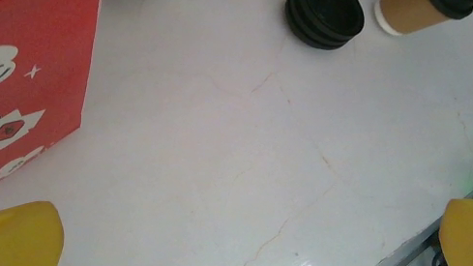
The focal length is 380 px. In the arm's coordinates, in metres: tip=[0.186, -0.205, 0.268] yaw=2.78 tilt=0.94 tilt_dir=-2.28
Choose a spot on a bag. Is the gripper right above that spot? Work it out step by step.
Bag: at (2, 60)
Where the gripper would land: (120, 240)
Error right in the image ≈ -0.072 m
Error up in the image ≈ 0.056 m
Image right, in the arm's axes = (cos(yaw), sin(yaw)) = (cos(2.78), sin(2.78)) = (-0.935, 0.354)
Image up, in the arm's axes = (-sin(yaw), cos(yaw)) = (-0.354, -0.935)
Move = error right × image right + error up × image up = -0.072 × (-0.935, 0.354) + 0.056 × (-0.354, -0.935) = (0.047, -0.078) m
Target = tip + move = (0.186, -0.205) + (0.047, -0.078) = (0.233, -0.283) m
Length of the move = √(0.047² + (-0.078)²) = 0.091 m
Lined up (within 0.02 m)? 0.091 ≥ 0.02, so no
